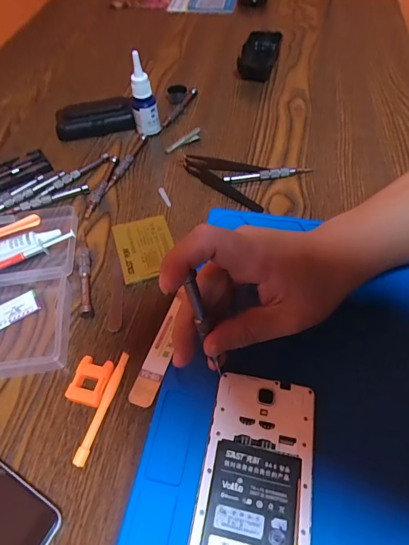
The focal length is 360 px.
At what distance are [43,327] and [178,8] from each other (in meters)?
0.69

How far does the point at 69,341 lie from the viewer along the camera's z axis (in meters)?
0.30

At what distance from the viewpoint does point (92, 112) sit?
46.3 centimetres

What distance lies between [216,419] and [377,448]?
0.391 feet

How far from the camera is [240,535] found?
0.22 meters

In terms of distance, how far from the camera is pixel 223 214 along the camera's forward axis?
37.2cm

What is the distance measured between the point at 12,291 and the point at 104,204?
0.424ft

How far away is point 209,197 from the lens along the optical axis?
39.7 centimetres

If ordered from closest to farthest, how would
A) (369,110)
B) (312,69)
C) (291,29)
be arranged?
(369,110) → (312,69) → (291,29)

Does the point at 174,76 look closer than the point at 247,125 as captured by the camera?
No

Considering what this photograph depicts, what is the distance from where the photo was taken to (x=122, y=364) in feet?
0.94

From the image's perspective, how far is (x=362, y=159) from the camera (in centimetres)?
42.0

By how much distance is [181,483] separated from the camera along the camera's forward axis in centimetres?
24.0

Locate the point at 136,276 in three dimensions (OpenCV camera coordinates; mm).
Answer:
(-63, 3, 334)

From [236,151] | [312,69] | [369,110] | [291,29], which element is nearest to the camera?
[236,151]

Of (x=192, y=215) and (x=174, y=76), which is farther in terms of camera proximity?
(x=174, y=76)

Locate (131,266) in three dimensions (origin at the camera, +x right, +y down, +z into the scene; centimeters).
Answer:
(-6.9, -0.6, 34.0)

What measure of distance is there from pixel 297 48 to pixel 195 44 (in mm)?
181

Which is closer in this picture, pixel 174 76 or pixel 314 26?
pixel 174 76

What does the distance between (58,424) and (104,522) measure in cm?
7.4

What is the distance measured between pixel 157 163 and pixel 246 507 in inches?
14.03

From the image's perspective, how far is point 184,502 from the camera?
23.1 cm

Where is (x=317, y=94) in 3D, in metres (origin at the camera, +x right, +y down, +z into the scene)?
(0.157, -0.248, 0.501)
